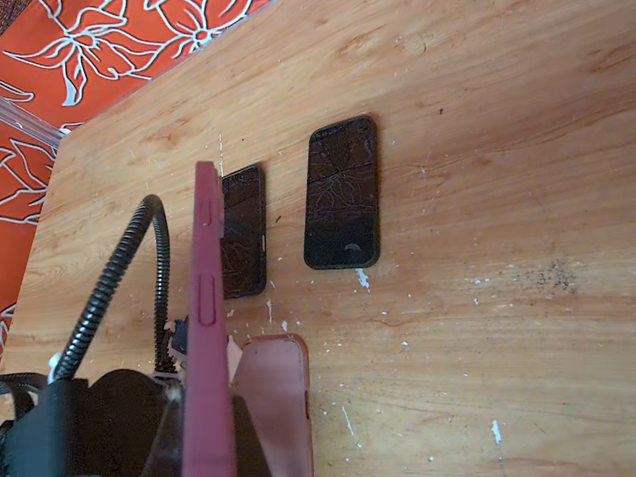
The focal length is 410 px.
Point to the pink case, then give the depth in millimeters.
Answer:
(272, 401), 408 millimeters

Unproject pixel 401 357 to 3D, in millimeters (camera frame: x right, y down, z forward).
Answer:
(60, 87, 370)

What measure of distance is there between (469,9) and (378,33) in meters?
0.090

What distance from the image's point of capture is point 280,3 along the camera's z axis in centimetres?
58.3

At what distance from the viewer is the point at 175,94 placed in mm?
654

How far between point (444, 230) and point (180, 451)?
13.16 inches

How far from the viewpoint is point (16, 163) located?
79.0 cm

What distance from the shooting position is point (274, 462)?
39.0 centimetres

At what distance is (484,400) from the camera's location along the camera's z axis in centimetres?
33.8

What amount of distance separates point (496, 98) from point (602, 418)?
0.751 ft

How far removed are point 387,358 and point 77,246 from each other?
57.4 centimetres

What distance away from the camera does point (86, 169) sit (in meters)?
0.742

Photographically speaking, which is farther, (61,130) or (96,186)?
(61,130)

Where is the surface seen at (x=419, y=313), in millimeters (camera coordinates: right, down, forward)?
(76, 54, 374)

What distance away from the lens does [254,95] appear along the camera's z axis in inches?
21.73

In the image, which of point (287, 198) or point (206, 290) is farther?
point (287, 198)

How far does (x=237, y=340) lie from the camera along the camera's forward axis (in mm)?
446

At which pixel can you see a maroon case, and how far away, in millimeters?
(209, 287), 96 millimeters

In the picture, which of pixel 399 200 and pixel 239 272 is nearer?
pixel 399 200
